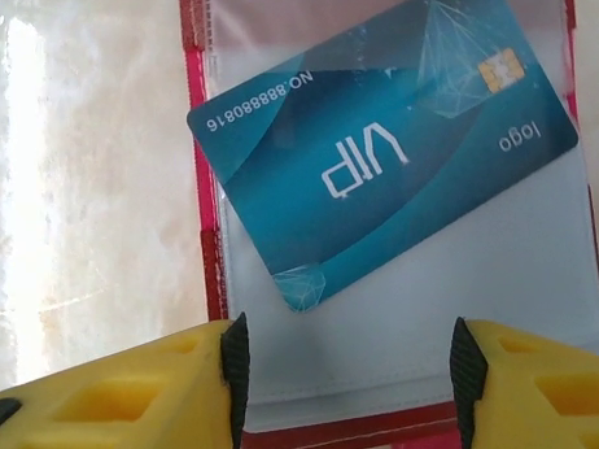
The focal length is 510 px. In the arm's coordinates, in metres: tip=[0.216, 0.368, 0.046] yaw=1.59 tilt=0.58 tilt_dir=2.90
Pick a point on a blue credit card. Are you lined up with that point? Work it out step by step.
Blue credit card: at (363, 144)
Where the gripper would land: (330, 316)
Gap right in the image ≈ 0.008 m
Gap up in the image ≈ 0.041 m
Image right, in the arm's axes = (cos(yaw), sin(yaw)) = (cos(1.59), sin(1.59)) = (-0.019, 1.000)
Image up, in the arm's axes = (-sin(yaw), cos(yaw)) = (-1.000, -0.019)
Move = gap right · image right + gap up · image up = 0.008 · (-0.019, 1.000) + 0.041 · (-1.000, -0.019) = (-0.041, 0.007) m
New position = tip + move = (0.216, 0.368) + (-0.041, 0.007) = (0.175, 0.375) m
Length of the move = √((-0.041)² + 0.007²) = 0.042 m
Lined up (within 0.02 m)? 0.042 ≥ 0.02, so no
